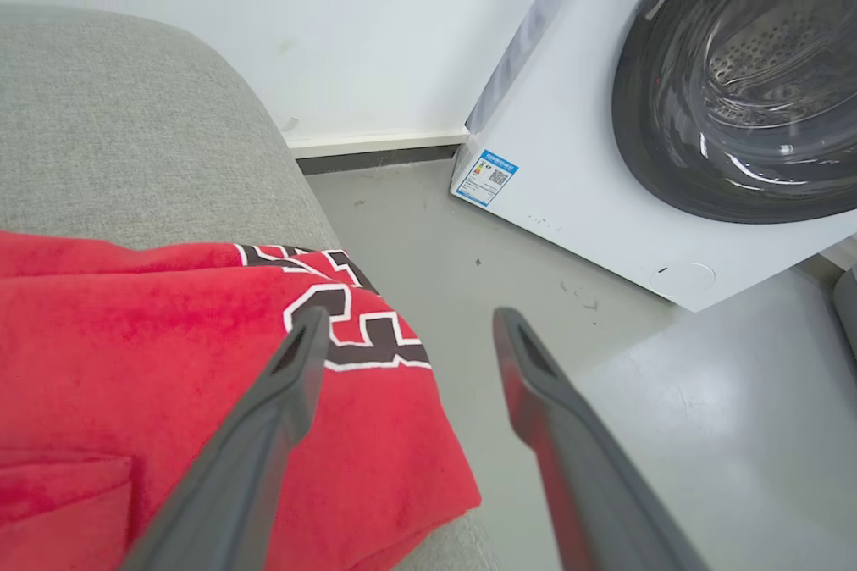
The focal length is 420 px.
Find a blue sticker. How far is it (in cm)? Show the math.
Pixel: (486, 177)
Edges: (468, 201), (502, 158)
Apparent size = sqrt((502 - 468)^2 + (201 - 158)^2) = 55 px
Physical size ≈ 9.6 cm
Distance from the camera = focal length * physical size / apparent size = 420 * 9.6 / 55 = 73.3 cm
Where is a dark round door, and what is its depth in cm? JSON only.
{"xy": [780, 97], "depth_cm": 53.4}
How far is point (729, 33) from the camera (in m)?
0.494
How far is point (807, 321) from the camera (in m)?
1.124
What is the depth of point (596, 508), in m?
0.060
